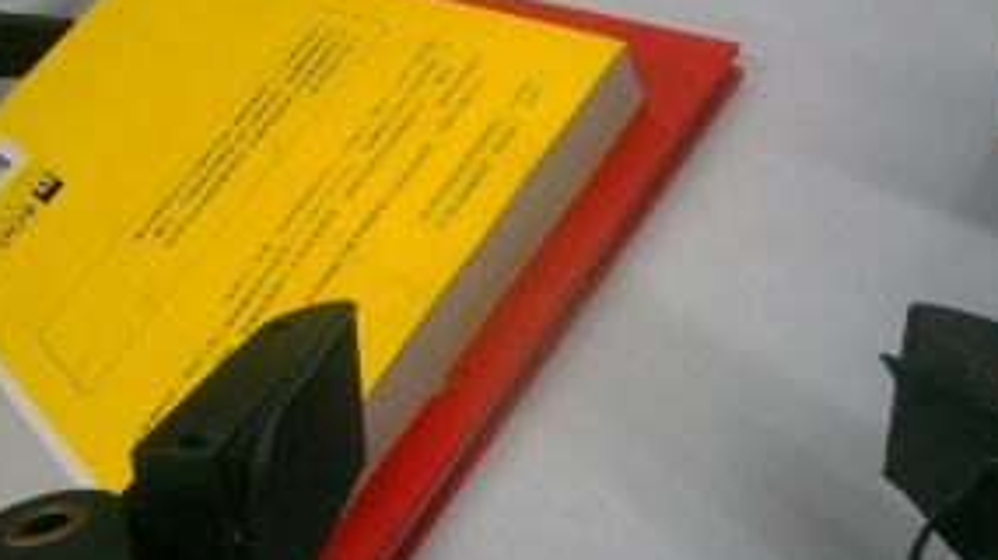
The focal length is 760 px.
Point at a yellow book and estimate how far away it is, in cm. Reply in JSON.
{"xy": [292, 138], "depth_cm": 19.4}
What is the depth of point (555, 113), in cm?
16.4
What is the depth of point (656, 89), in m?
0.183
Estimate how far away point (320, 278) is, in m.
0.168
